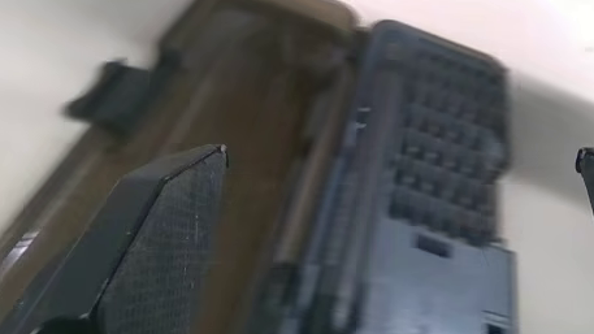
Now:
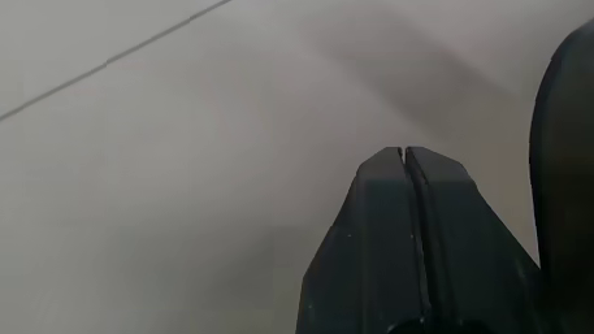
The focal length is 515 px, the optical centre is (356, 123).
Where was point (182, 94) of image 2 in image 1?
out of view
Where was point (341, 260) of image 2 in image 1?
on the gripper
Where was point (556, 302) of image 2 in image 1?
on the gripper
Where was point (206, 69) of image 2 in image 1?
out of view
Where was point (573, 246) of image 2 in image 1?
on the gripper
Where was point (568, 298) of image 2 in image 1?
on the gripper
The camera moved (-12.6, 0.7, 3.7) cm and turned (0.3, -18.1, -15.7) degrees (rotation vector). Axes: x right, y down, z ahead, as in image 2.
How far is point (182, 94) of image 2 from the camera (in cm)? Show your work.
Match in image 1: out of view, so can't triangulate
Depth ≈ 13.4 cm
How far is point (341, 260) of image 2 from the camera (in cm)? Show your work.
Match in image 1: it moves with the camera, so can't triangulate
Depth ≈ 6.4 cm
